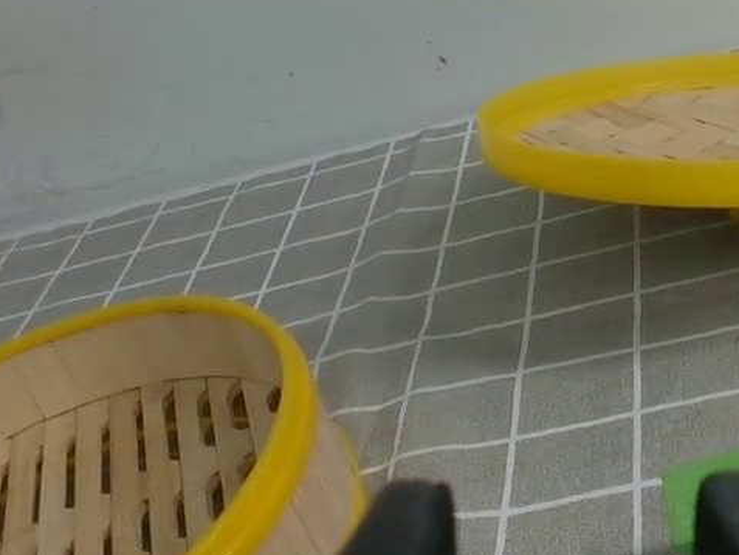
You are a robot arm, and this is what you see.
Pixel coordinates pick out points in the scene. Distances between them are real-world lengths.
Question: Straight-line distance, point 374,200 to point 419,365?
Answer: 0.166 m

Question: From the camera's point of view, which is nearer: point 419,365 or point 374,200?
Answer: point 419,365

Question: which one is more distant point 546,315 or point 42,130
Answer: point 42,130

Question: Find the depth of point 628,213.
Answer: 0.624 m

